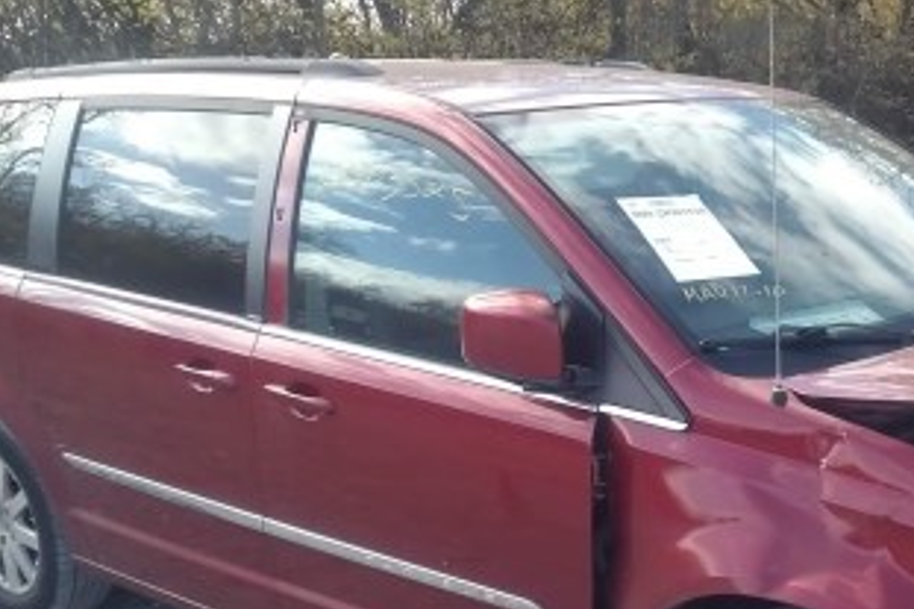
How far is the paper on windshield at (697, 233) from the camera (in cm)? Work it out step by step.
Endpoints: (616, 199), (759, 273)
Actual span ~ 35.2 cm
Span in the image = sqrt((759 - 616)**2 + (273 - 199)**2) = 161 px
Focal length ~ 1620 px
Distance from the camera = focal length * actual span / span in the image = 1620 * 35.2 / 161 = 354.2 cm
